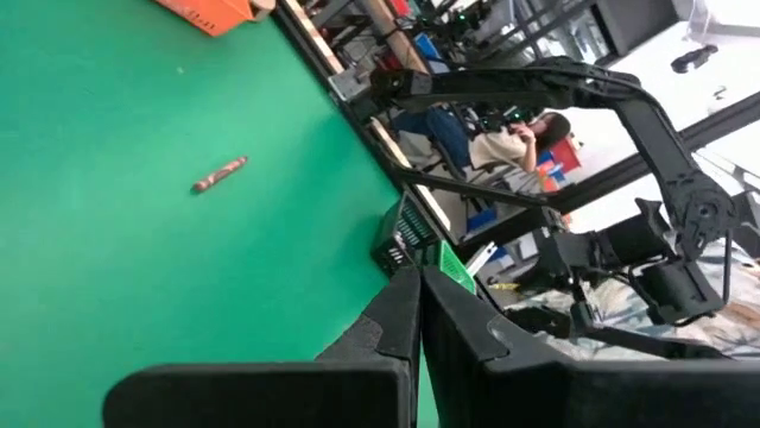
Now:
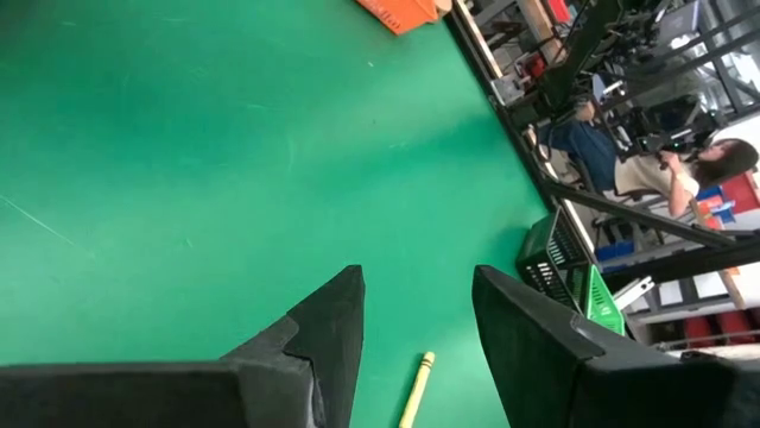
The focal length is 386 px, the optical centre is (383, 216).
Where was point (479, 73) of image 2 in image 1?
[315, 70]
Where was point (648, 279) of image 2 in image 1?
[492, 244]
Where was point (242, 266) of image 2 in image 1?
[3, 330]
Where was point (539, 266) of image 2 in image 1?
[391, 252]
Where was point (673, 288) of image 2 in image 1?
[530, 242]
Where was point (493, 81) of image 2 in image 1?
[331, 77]
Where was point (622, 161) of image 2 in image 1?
[472, 139]
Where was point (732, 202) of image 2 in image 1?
[560, 164]
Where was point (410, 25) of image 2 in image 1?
[227, 25]
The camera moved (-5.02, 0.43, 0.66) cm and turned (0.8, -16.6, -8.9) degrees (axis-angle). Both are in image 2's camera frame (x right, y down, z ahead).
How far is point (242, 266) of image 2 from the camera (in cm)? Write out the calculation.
Match in image 1: (3, 330)
Lens distortion: small
Corrected for the turn = (3, 330) rotated by (-0.8, 16.6, 8.9) degrees = (167, 272)
Shift in x = 167 - 242 = -75 px
Pixels from centre = 167 - 383 = -216 px
Depth = (focal length * move right - pixels from centre * move ahead) / shift = (386 * (-5.02) - (-216) * 0.66) / (-75) = (-1937.72 - (-142.56)) / (-75) = -1795.16 / (-75) = 23.9 cm
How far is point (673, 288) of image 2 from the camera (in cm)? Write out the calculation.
Match in image 1: (530, 242)
Lens distortion: small
Corrected for the turn = (530, 242) rotated by (-0.8, 16.6, 8.9) degrees = (671, 289)
Shift in x = 671 - 673 = -2 px, too small to triangulate
Estimated depth: about 337.2 cm
